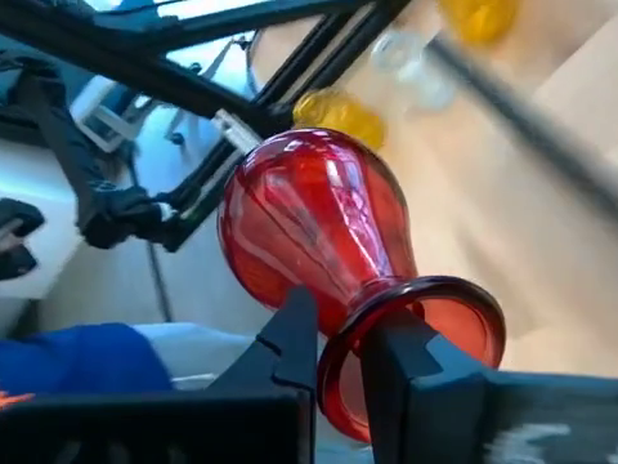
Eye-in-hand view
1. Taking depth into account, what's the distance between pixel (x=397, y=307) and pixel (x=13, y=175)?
Roughly 116.0 in
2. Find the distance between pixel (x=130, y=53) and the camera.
Roughly 15.4 in
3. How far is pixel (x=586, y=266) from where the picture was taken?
Roughly 12.9 in
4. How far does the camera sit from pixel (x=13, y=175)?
Roughly 95.0 in
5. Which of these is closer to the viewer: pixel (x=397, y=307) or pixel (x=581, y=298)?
Pixel (x=397, y=307)
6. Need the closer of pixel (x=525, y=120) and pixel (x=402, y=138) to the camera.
Pixel (x=525, y=120)
